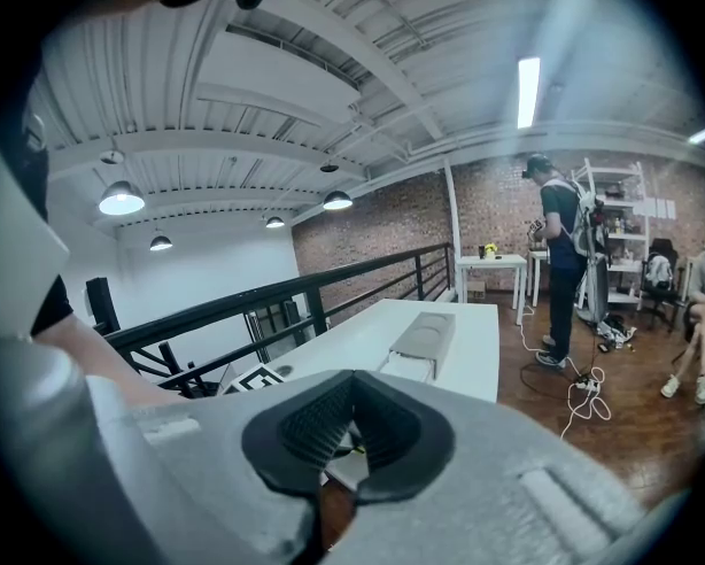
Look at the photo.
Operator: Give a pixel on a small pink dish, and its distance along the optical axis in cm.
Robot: Not in frame.
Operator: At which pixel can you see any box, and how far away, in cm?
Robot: [426, 332], 43 cm
